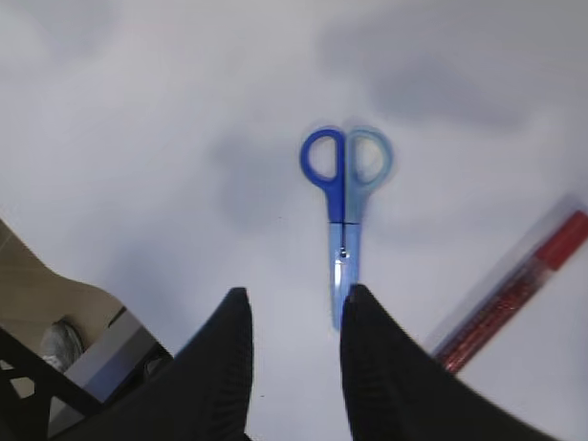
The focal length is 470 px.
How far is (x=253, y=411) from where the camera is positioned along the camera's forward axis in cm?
32.3

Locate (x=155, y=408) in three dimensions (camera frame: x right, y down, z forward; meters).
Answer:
(-0.020, 0.027, 0.070)

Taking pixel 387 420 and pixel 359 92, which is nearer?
pixel 387 420

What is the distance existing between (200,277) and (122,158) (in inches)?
3.80

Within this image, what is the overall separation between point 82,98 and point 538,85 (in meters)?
0.28

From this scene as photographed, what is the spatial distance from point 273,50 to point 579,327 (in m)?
0.23

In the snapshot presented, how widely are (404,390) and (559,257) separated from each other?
0.21 m

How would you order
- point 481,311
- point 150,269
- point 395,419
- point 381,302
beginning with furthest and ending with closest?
point 150,269, point 381,302, point 481,311, point 395,419

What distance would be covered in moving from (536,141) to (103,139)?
0.27m

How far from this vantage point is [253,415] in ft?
1.06

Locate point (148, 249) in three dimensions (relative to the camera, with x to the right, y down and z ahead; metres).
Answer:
(-0.100, 0.020, 0.325)

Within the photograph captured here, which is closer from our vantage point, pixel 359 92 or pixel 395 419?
pixel 395 419

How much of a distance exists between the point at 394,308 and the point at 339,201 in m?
0.07

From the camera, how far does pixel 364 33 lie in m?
0.26

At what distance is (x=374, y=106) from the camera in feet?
0.88

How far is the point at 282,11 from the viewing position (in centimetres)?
27.3

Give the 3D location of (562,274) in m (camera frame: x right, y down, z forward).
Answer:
(0.145, 0.029, 0.256)

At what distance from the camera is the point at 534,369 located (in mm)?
268

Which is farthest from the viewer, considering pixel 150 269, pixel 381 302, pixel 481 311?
pixel 150 269

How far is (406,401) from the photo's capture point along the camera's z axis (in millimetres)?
71

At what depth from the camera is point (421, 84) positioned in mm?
260

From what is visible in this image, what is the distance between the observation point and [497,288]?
266 mm

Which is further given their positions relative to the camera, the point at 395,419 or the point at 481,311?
the point at 481,311
